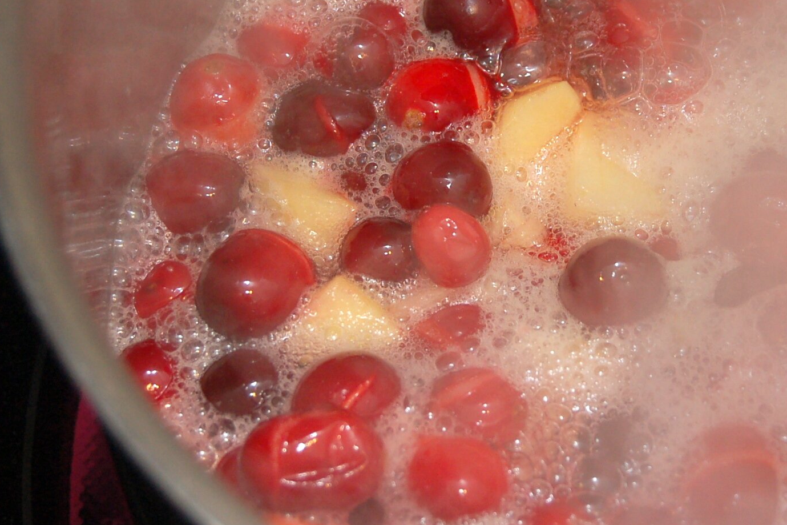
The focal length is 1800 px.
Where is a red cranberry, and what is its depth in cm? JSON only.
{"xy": [311, 461], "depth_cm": 22.2}
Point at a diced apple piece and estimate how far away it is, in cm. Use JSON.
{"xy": [342, 320], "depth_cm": 24.4}
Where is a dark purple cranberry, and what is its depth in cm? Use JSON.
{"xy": [484, 3], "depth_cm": 26.5}
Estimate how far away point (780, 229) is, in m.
0.25
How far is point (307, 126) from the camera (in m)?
0.26
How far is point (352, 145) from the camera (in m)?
0.26
